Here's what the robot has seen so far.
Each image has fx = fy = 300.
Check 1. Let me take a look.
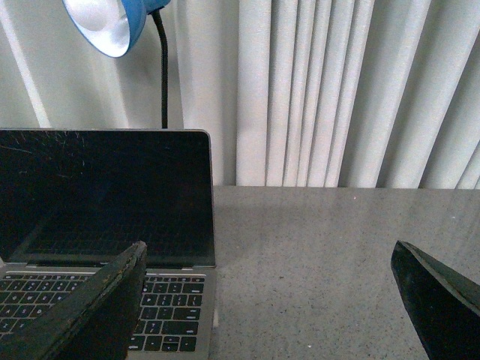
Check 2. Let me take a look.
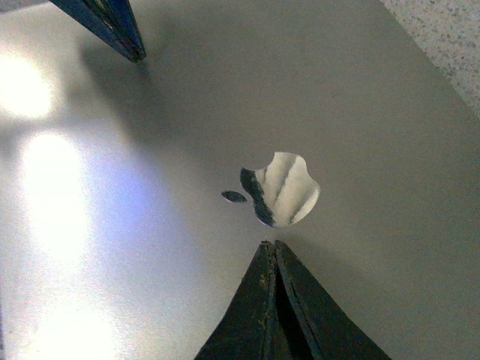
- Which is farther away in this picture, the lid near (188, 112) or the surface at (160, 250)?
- the lid near (188, 112)
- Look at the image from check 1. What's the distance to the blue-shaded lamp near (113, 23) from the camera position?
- 351 millimetres
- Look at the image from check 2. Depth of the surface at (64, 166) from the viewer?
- 114 millimetres
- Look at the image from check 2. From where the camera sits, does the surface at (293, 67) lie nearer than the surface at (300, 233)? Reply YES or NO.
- NO
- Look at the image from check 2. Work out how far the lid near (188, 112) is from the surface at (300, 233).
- 68 millimetres
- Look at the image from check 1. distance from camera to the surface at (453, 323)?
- 75 millimetres
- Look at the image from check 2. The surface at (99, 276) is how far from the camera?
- 97 millimetres
